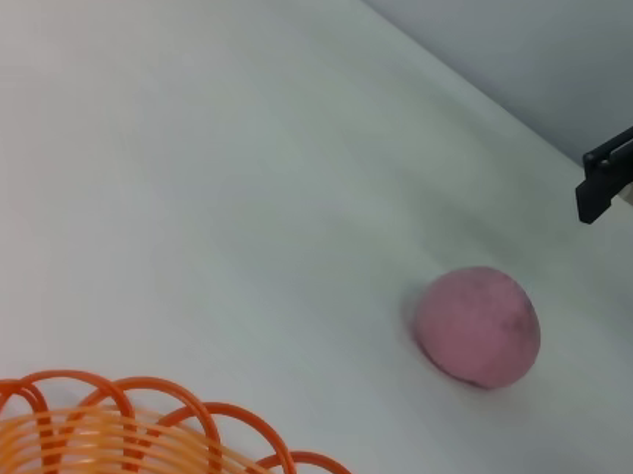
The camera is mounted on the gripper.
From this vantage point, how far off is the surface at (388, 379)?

16.7 in

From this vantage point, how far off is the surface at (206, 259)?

16.8 in

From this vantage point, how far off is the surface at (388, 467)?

15.0 in

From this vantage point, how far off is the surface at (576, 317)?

22.5 in

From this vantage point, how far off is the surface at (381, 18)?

33.4 in

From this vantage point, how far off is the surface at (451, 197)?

24.2 in

